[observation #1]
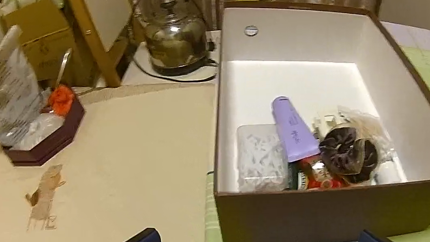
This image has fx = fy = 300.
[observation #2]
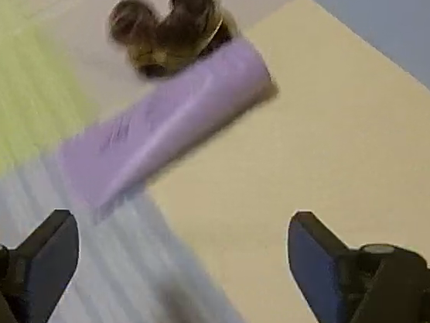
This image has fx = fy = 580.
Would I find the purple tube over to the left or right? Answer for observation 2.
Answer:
left
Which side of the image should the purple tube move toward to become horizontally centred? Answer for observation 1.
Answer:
left
